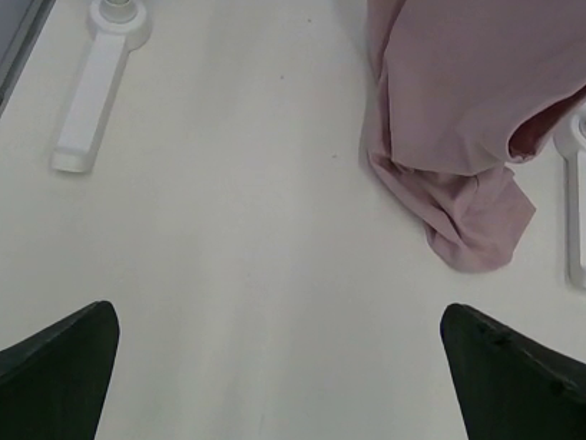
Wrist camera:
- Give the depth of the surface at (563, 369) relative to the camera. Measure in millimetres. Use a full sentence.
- Looking through the camera, the surface at (563, 369) is about 96 millimeters away.
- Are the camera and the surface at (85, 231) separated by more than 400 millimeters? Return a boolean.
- true
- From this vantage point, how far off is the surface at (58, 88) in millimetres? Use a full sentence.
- The range from the camera to the surface at (58, 88) is 536 millimeters.
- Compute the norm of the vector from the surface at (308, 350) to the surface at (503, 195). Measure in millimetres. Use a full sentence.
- The direct distance between the surface at (308, 350) and the surface at (503, 195) works out to 258 millimeters.
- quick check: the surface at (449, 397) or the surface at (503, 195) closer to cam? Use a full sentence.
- Weighing the surface at (449, 397) against the surface at (503, 195) for camera distance, the nearer is the surface at (449, 397).
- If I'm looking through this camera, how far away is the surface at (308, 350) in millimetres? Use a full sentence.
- The z-distance from the camera to the surface at (308, 350) is 464 millimeters.
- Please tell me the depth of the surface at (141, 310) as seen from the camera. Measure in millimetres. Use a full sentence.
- The estimated depth of the surface at (141, 310) from the camera is 455 millimeters.
